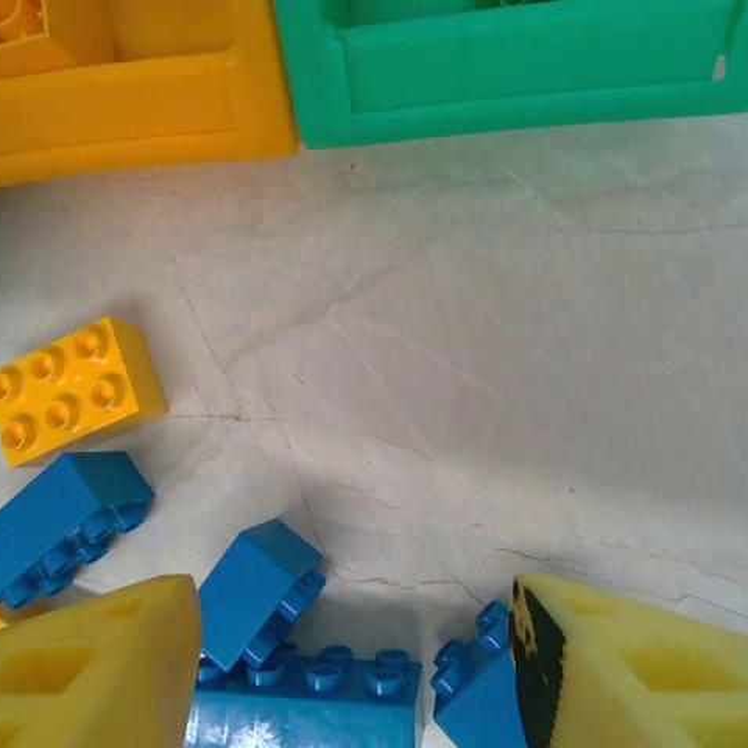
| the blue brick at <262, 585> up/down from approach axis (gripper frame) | 4.5 cm down |
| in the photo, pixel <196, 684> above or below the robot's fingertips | Below |
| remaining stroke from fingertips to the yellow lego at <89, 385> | 9.6 cm |
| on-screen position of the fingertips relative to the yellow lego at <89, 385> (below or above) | Below |
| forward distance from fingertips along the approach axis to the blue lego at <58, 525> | 6.6 cm |
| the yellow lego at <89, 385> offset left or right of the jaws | 7.8 cm left |
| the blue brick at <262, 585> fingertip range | 7.0 cm |
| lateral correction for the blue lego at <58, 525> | Left |
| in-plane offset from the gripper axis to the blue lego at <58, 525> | 8.1 cm left, 4.0 cm down |
